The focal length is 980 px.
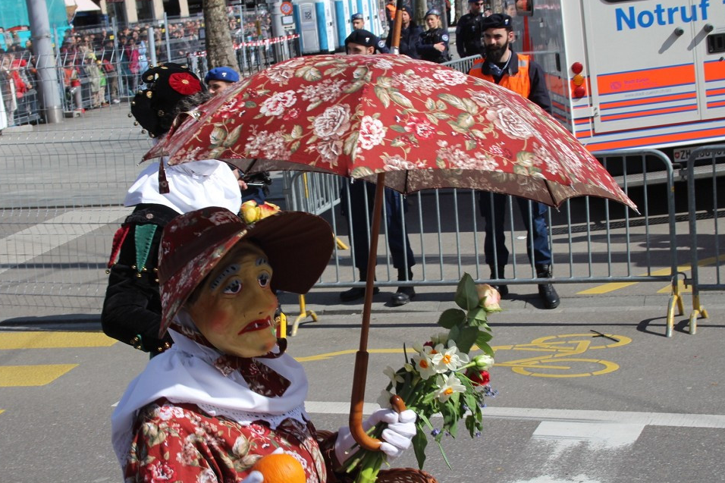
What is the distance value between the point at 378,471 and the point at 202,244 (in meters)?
0.74

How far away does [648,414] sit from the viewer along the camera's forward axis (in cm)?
518

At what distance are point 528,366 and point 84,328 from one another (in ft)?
12.2

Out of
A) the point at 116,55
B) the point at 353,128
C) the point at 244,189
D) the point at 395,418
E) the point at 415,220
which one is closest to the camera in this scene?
the point at 353,128

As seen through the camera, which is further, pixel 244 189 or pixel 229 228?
pixel 244 189

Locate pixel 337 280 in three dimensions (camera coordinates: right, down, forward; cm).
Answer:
(-21, 32, 791)

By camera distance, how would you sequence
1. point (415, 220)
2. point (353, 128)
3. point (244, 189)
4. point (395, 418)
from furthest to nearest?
point (415, 220), point (244, 189), point (395, 418), point (353, 128)

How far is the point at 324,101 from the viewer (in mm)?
2235

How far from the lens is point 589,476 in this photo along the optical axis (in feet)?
14.6

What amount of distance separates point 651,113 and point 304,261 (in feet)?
25.1

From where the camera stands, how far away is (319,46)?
35315 mm

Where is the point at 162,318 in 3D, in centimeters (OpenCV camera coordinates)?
(-47, 18, 230)

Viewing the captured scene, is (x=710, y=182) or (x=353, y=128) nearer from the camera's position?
(x=353, y=128)

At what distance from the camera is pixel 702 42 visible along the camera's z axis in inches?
371

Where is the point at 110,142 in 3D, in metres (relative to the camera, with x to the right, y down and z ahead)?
(-2.58, -1.02, 10.00)

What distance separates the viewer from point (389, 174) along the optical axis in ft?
9.87

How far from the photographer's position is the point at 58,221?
919 centimetres

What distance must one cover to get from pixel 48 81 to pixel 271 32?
17.6m

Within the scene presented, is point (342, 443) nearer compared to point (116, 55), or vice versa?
point (342, 443)

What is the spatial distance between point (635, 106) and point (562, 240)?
154cm

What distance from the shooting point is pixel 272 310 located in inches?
98.0

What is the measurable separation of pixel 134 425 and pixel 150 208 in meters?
1.05

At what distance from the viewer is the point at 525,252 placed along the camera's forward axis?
885 cm
